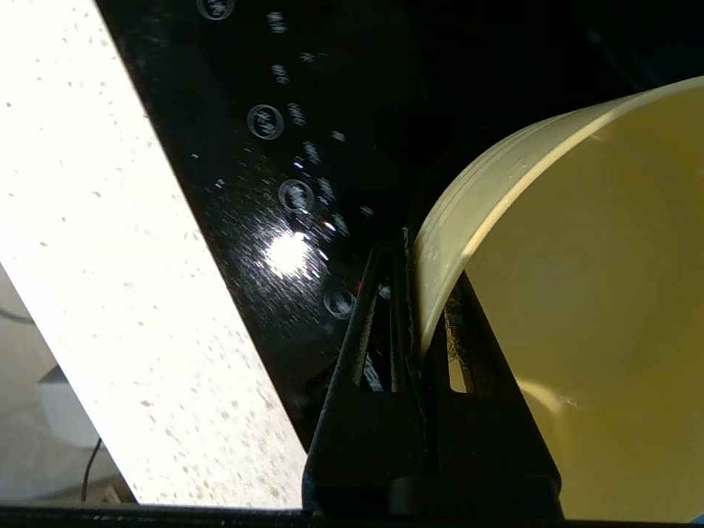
(1) Which is at a greater distance from the camera, the surface at 190,341 or the surface at 328,108?
Solution: the surface at 190,341
(2) Would you say the surface at 345,255 sits under 8.7 cm away from the camera?
Solution: no
(3) The surface at 599,490 and the surface at 65,68: which is further from the camera?
Solution: the surface at 65,68
(4) What depth would a depth sensor at the camera report for the surface at 689,388?
Solution: 14.8 cm
(5) Depth estimate for the surface at 692,384, please.
Solution: 14.8 cm
(6) How much is the distance from the surface at 345,255 to the surface at 328,108?
Solution: 5.8 cm
(7) How far does the surface at 190,341 sit from the surface at 599,490?
Solution: 16.8 cm
